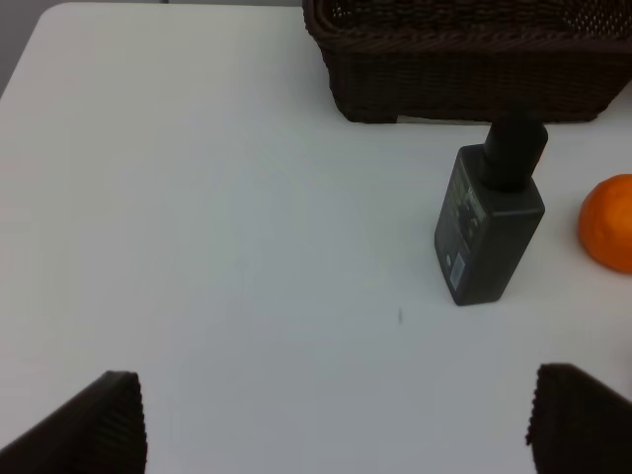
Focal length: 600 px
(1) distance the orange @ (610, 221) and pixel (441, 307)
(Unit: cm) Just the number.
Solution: 13.5
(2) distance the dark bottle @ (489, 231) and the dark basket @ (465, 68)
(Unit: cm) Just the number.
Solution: 17.6
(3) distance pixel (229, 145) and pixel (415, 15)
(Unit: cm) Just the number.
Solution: 25.9
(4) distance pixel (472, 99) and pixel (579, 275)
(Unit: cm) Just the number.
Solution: 17.1
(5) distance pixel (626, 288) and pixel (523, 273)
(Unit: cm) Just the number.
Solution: 7.4
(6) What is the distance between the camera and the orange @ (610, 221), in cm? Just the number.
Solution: 43.5
